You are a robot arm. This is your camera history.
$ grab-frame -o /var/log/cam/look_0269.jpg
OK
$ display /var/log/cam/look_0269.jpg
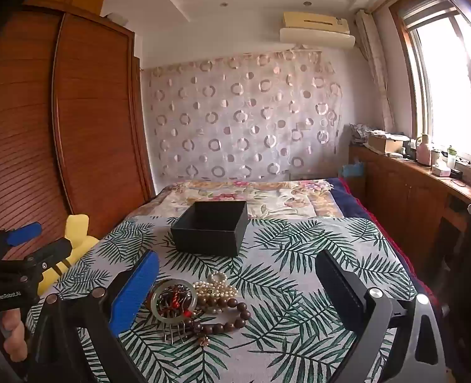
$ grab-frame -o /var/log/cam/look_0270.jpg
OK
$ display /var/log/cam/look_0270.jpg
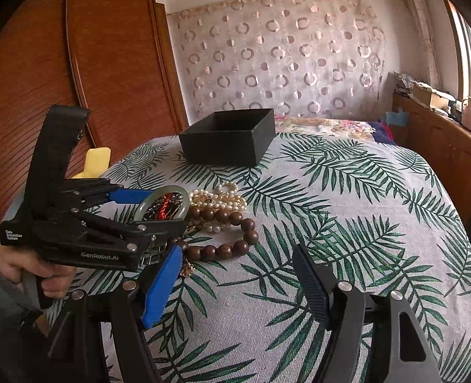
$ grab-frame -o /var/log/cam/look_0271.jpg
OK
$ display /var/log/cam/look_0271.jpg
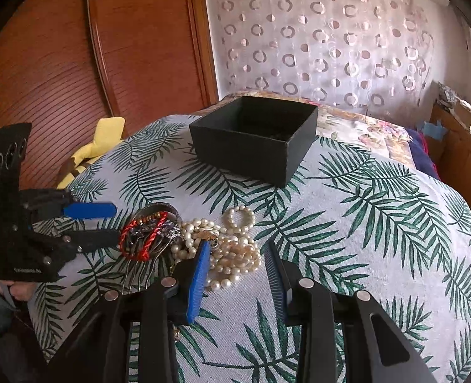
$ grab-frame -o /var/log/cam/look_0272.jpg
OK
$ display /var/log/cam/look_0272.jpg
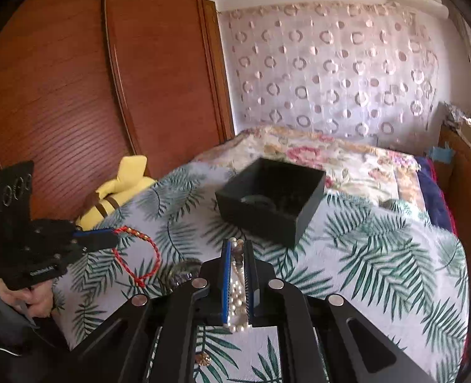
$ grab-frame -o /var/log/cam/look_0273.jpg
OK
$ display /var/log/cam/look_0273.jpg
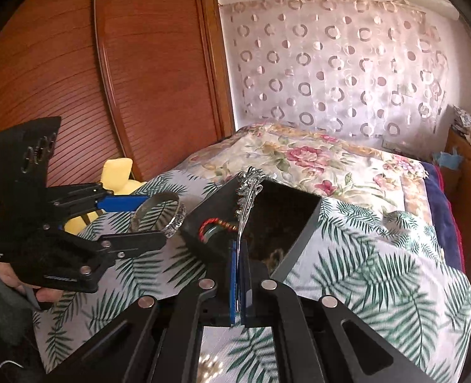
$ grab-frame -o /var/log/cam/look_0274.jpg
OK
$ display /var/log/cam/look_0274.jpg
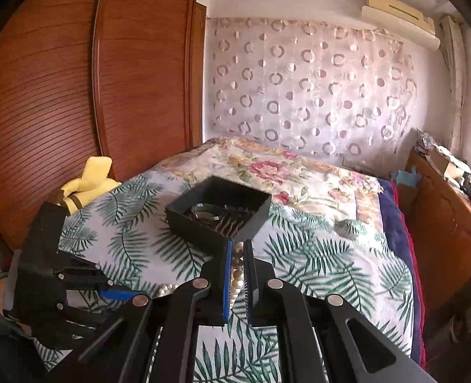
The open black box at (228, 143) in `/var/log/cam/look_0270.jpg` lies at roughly 0.27 meters from the camera.
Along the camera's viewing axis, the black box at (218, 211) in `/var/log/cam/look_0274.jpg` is 0.35 meters out.
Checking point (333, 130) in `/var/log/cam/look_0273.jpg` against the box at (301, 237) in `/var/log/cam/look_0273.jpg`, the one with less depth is the box at (301, 237) in `/var/log/cam/look_0273.jpg`.
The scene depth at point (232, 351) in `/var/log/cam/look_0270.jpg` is 0.10 meters.
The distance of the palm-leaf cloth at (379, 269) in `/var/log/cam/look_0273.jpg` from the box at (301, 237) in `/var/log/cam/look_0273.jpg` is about 0.12 meters.
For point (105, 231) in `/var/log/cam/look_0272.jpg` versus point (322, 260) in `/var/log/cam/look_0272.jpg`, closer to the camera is point (105, 231) in `/var/log/cam/look_0272.jpg`.
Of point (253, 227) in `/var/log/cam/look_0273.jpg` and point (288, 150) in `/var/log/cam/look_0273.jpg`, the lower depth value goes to point (253, 227) in `/var/log/cam/look_0273.jpg`.
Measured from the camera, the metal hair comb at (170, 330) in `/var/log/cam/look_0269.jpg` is 0.20 meters away.
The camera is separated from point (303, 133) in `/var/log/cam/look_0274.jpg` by 1.93 meters.
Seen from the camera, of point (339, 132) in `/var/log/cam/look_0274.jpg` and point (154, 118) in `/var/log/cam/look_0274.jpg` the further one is point (339, 132) in `/var/log/cam/look_0274.jpg`.
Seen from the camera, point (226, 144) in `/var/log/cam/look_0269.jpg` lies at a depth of 2.19 meters.
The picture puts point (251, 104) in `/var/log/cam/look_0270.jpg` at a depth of 2.06 meters.
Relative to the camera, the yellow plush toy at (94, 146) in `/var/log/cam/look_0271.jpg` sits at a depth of 0.51 meters.
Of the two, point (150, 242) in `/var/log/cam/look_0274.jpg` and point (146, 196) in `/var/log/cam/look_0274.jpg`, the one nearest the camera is point (150, 242) in `/var/log/cam/look_0274.jpg`.
